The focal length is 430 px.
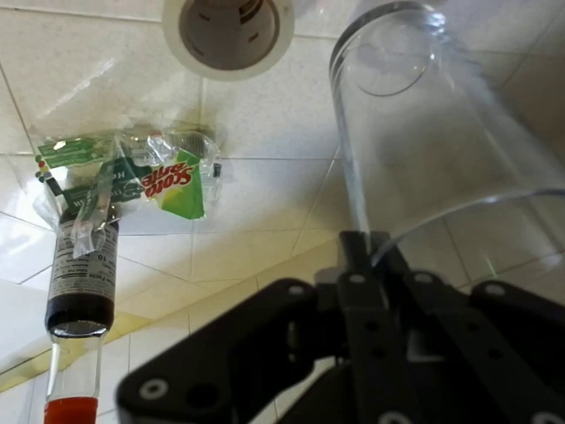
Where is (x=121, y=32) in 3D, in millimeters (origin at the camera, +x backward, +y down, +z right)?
(-234, -97, -87)

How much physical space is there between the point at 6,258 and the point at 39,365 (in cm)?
33.9

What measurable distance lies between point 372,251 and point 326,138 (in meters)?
0.190

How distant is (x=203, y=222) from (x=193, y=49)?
22.3 cm

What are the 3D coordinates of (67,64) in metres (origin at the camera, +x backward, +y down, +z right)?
(-0.244, -0.083, -0.121)

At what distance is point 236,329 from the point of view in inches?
4.05

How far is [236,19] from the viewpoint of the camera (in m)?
0.222

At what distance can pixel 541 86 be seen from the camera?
12.81 inches

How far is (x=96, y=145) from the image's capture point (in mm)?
295

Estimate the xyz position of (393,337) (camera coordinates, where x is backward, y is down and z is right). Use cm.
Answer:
(-9.4, 2.7, 2.4)

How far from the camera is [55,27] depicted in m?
0.226

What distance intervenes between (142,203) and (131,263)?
0.425 feet

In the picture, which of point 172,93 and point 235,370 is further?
point 172,93

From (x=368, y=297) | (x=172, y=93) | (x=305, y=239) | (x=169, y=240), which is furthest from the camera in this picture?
(x=305, y=239)

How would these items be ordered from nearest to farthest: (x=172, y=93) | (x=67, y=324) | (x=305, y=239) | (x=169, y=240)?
(x=172, y=93) → (x=67, y=324) → (x=169, y=240) → (x=305, y=239)

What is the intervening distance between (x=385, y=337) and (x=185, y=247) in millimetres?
356

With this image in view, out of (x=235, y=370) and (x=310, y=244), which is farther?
(x=310, y=244)

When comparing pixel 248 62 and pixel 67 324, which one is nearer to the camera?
pixel 248 62

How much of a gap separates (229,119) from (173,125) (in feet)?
0.125

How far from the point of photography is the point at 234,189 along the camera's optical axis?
0.364m

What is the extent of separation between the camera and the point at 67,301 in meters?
0.304

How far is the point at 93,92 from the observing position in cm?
26.3

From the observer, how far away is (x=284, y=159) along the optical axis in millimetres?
343
